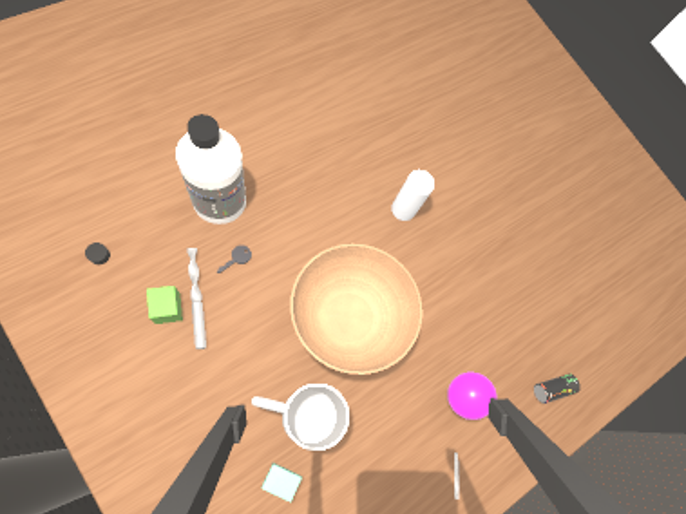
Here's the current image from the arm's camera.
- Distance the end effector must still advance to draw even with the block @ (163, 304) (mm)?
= 310
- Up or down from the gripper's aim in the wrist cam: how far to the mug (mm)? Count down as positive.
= 165
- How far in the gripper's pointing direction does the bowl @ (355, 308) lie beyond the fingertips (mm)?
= 370
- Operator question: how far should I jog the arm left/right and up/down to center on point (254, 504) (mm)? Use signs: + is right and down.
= [-105, 246]
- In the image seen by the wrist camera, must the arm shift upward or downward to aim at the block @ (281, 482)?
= down
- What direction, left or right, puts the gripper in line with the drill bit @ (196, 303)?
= left
